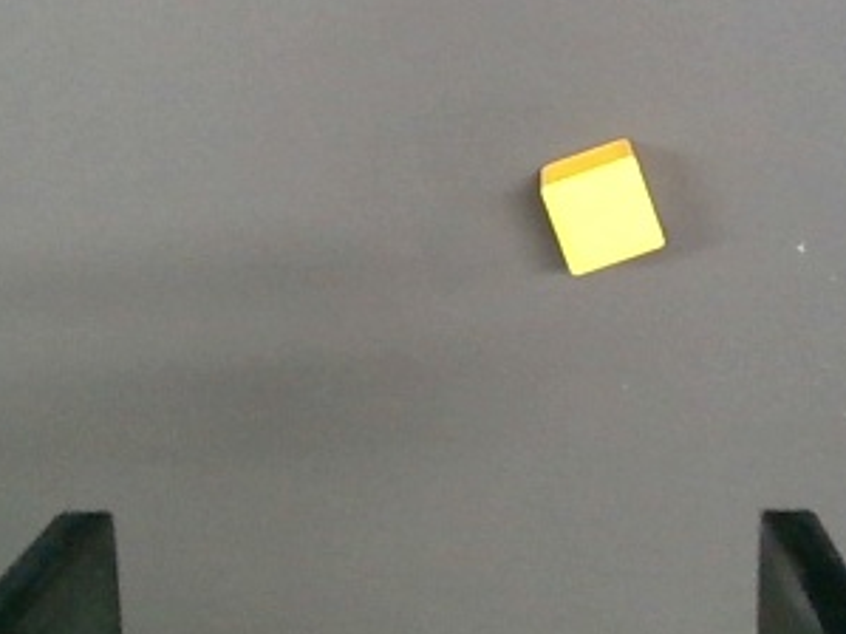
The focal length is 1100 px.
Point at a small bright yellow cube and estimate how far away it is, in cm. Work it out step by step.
Position in the image: (598, 199)
Edge pixels: (552, 224), (645, 191)
Span in pixels = √((645 − 552)² + (224 − 191)²) = 99 px
Actual span ≈ 4.9 cm
Distance from the camera = focal length × actual span / span in pixels = 1100 × 4.9 / 99 = 54.4 cm
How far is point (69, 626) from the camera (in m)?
0.135
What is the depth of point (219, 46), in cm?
59.5
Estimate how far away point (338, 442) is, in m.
0.641
